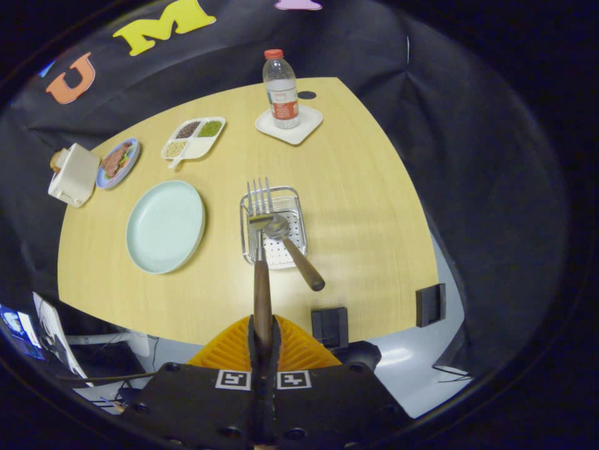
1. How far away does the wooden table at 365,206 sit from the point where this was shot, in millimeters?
Roughly 342mm.
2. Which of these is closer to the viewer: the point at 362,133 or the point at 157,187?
The point at 157,187.
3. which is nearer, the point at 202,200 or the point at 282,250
The point at 282,250.
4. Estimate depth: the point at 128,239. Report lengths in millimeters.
Roughly 311mm.
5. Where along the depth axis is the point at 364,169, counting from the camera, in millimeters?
Roughly 371mm.
